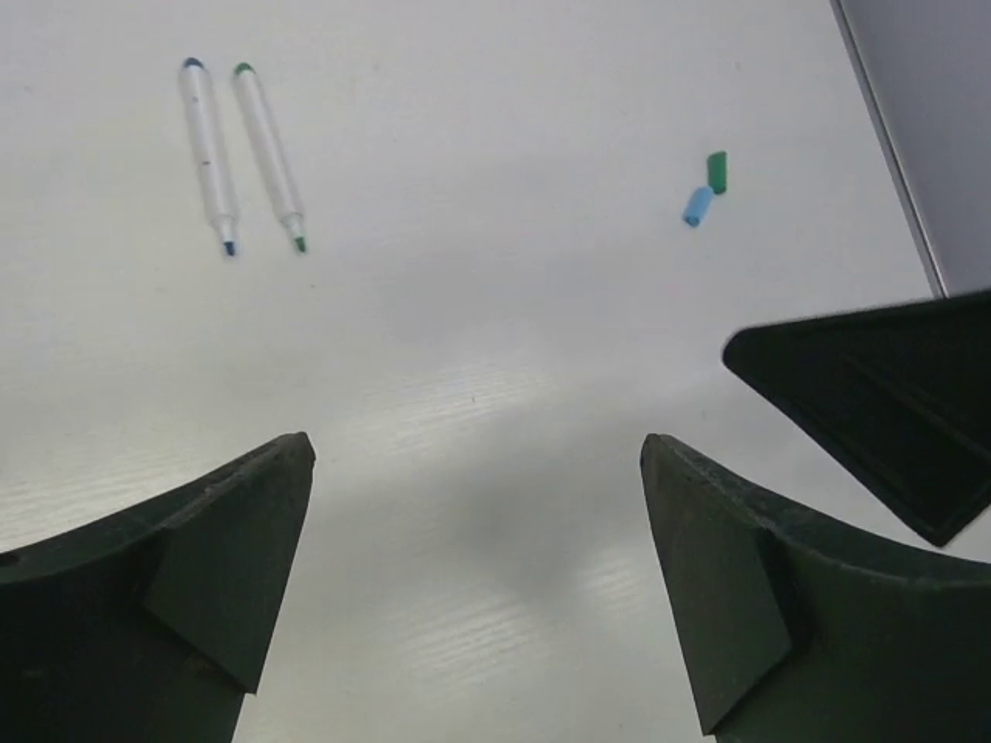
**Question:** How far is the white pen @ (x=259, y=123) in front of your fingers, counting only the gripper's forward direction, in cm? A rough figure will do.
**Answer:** Around 24cm

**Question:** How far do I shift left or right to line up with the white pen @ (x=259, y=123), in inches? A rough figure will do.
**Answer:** Left: 5in

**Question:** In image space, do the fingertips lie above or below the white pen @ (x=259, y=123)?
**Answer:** Below

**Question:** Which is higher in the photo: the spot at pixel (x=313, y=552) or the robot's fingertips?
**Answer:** The robot's fingertips

